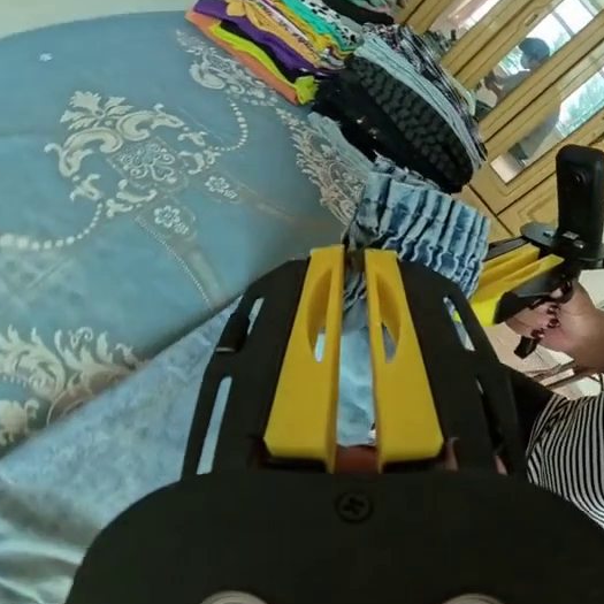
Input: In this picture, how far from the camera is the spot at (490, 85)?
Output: 130.7 cm from the camera.
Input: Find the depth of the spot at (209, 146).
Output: I'd estimate 55.6 cm.
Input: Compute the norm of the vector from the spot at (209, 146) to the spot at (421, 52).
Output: Estimated: 48.9 cm.
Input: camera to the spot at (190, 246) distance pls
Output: Close to 45.4 cm.
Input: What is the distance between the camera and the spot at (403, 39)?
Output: I'd estimate 52.6 cm.
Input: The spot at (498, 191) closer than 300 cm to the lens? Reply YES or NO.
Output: YES
